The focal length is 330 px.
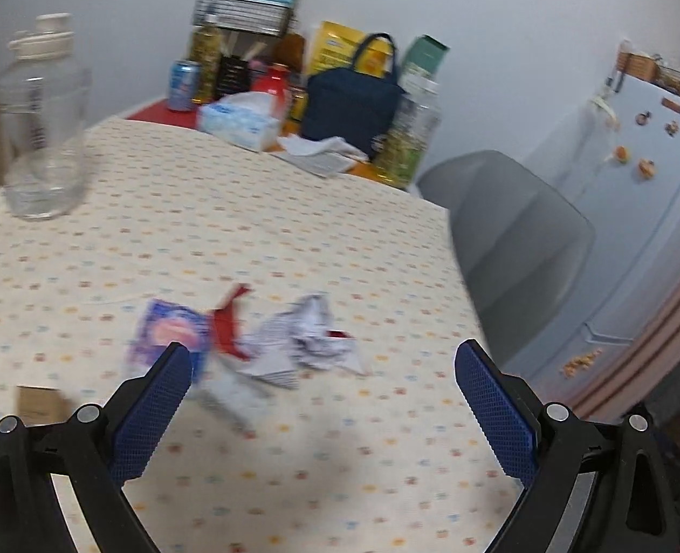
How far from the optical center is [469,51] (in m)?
0.816

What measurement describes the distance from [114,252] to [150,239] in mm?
45

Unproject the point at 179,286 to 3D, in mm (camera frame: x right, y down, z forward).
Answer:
(-151, 11, 288)

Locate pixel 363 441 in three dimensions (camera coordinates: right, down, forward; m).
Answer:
(0.020, 0.133, 0.244)

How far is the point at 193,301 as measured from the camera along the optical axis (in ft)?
0.926

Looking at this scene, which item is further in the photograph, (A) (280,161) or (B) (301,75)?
(B) (301,75)

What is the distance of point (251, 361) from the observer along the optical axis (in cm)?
22.7

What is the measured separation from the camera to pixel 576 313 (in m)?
0.948

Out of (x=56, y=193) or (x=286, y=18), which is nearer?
(x=56, y=193)

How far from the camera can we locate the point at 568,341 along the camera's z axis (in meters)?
0.959

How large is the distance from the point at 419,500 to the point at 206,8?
1.049 meters

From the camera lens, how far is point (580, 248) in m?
0.551

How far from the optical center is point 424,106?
0.564 metres

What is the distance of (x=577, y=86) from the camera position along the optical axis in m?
0.840

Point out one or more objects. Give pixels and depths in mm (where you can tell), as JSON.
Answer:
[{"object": "red wrapper scrap", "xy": [229, 327], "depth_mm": 235}, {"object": "blue-and-pink packet", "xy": [171, 332], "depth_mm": 231}, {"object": "desk", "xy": [267, 207], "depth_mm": 440}, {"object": "crumpled white paper", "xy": [308, 332], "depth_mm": 243}, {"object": "clear plastic bottle", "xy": [44, 121]}]

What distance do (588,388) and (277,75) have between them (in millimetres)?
1699

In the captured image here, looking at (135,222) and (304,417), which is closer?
(304,417)

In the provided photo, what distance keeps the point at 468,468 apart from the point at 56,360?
35.8 centimetres
